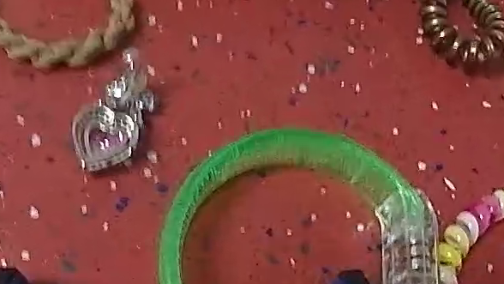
Which way, left or right, should you tell someone standing in front of the camera and facing it to turn so the silver heart pendant is straight ahead?
[A] right
[B] left
[A] right
After a pan to centre the silver heart pendant that goes twice as far as needed, on which side of centre does the silver heart pendant end up, right or left?
[A] left
[B] right
[B] right
